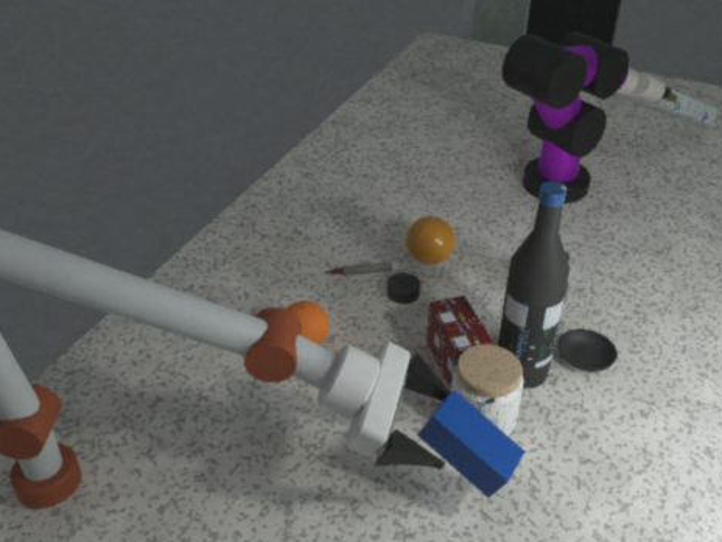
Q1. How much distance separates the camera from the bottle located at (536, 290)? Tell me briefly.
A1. That's 94.7 centimeters.

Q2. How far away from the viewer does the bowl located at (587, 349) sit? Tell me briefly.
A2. It's 110.9 centimeters away.

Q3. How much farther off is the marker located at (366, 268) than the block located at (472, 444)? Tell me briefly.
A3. The gap is 40.7 centimeters.

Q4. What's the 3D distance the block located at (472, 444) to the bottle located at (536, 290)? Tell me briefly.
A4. It's about 22.0 centimeters.

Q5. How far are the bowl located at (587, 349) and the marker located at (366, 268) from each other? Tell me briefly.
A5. It comes to 36.7 centimeters.

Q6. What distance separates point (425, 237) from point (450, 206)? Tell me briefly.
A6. They're about 20.9 centimeters apart.

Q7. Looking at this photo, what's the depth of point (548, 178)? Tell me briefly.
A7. Maybe 142.3 centimeters.

